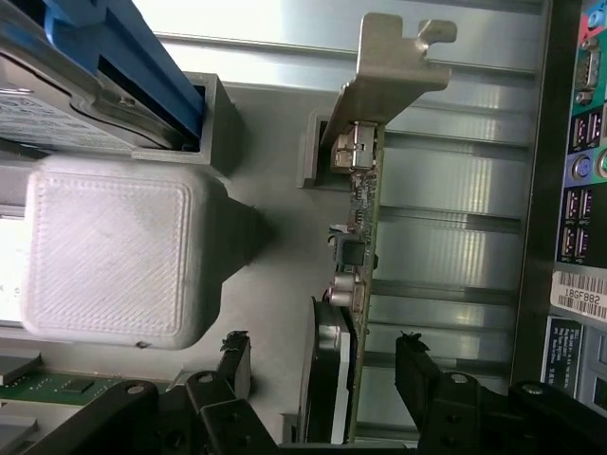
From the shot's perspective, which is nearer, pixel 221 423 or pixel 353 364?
pixel 221 423

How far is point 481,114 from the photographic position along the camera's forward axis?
0.647ft

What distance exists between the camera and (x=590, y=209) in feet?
0.539

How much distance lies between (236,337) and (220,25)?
0.160m

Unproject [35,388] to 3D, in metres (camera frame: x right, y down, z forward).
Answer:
(-0.127, 0.074, 0.175)

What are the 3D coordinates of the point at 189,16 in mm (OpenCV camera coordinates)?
(-60, -114, 195)

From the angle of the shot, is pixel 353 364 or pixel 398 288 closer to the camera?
pixel 353 364

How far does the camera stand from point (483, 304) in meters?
0.200

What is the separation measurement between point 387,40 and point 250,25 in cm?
14.9

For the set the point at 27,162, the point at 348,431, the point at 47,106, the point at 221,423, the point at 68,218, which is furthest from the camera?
the point at 27,162

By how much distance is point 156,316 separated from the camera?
2.12 inches

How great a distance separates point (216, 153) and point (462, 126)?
0.130 metres

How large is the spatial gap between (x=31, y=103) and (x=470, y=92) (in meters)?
0.194

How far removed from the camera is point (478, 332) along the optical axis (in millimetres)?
201

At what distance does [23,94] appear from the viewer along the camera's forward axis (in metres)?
0.090

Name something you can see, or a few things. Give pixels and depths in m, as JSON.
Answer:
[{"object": "gpu", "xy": [365, 223], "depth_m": 0.122}]

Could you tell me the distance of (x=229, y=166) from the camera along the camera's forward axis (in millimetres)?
186

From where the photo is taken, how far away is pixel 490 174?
198 millimetres
